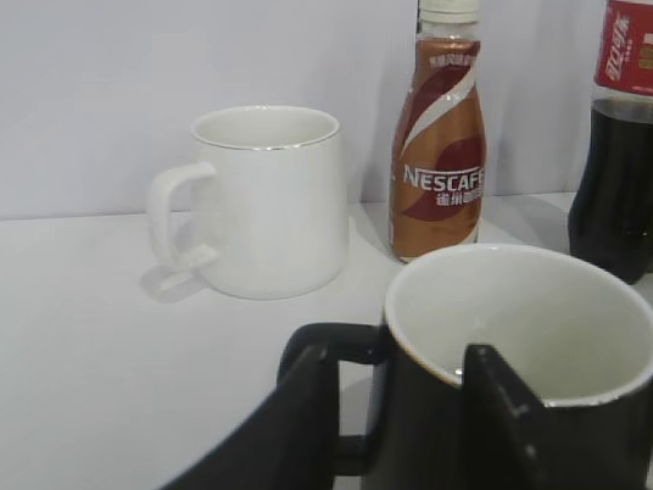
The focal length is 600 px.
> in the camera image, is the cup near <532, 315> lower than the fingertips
No.
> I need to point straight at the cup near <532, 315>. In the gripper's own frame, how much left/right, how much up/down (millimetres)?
Move 48 millimetres to the right and 31 millimetres down.
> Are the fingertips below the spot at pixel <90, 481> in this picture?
No.
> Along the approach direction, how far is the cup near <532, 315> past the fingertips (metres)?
Approximately 0.084 metres.
